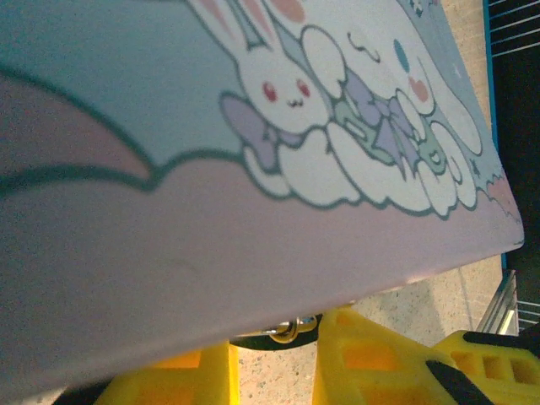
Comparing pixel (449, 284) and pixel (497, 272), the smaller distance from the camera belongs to pixel (449, 284).
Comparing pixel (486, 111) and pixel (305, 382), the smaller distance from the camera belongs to pixel (305, 382).
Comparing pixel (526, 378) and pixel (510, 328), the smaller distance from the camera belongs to pixel (526, 378).
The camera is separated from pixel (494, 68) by 52 centimeters.
